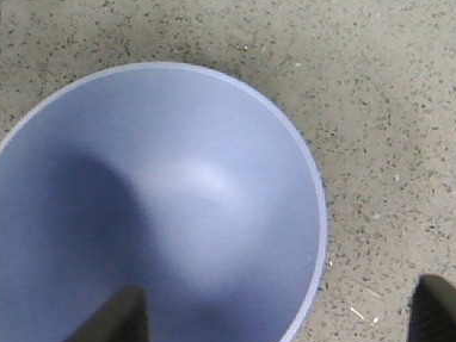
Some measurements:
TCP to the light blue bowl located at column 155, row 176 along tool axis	19 centimeters.
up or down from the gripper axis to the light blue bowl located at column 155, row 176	Down.
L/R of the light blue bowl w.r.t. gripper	Left.
